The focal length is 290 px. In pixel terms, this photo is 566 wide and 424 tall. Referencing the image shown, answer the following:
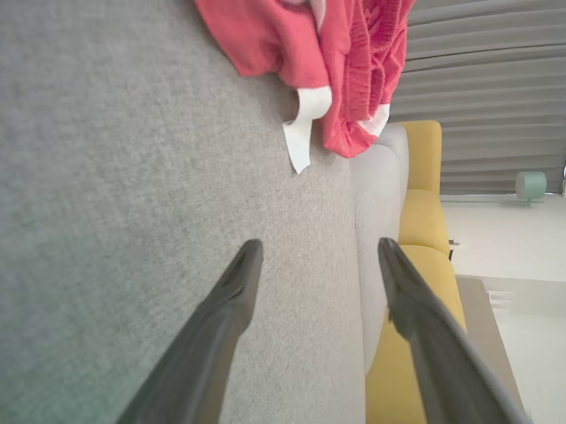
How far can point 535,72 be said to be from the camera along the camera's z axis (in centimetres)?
267.9

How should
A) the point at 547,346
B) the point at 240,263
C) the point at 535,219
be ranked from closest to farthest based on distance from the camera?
the point at 240,263
the point at 547,346
the point at 535,219

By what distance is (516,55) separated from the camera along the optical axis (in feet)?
8.87

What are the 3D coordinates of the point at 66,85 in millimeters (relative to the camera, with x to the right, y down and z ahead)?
(-56, -33, 82)

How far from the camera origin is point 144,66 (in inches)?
3.93

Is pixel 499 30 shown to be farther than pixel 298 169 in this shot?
Yes

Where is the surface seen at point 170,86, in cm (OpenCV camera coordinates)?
(-4.0, -4.4, 10.9)

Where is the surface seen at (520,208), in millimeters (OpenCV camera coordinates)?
(2490, -48, 2718)

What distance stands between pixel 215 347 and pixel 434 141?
2.99 m

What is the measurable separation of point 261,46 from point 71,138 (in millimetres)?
88

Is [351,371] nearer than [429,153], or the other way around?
[351,371]

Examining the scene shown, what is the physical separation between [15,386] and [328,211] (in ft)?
0.71

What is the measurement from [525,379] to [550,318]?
61.7cm

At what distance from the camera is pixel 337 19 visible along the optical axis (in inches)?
5.92

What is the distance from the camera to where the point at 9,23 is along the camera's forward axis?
2.79 inches

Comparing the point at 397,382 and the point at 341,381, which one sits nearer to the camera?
the point at 341,381

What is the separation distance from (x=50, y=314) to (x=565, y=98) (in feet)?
13.59

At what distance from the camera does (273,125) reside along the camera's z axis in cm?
16.9

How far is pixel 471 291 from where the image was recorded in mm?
1636

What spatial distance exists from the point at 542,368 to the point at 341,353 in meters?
1.80

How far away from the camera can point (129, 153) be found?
9.6 centimetres

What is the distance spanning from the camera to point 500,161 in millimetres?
3062

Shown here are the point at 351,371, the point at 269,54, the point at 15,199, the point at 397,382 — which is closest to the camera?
the point at 15,199
